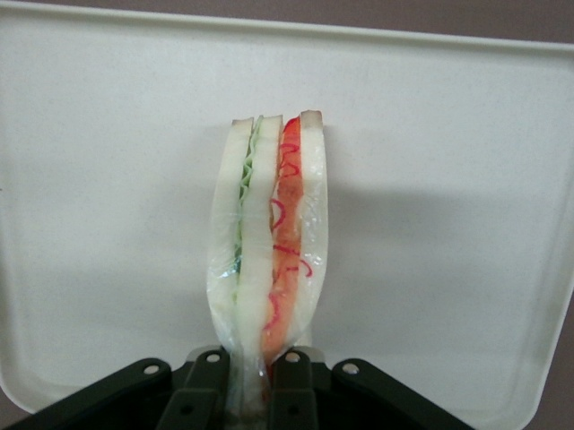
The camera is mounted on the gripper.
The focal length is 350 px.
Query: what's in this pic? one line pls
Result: A plastic-wrapped sandwich at a black gripper's jaws, over a white tray.
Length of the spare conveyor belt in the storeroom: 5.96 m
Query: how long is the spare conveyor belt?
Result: The spare conveyor belt is 5.96 m long.
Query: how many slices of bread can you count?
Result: There are three slices of bread.
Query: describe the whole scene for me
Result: A black two-jaw gripper is at the bottom of the frame, at the end of a sandwich in clear plastic wrap. The sandwich has white bread with green and orange-red fillings. Behind it is a white tray with a raised rim, on a brownish-grey surface.
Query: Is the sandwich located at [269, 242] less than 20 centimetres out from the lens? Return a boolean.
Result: true
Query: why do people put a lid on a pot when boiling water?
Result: The lid keeps heat in, so the water boils faster.
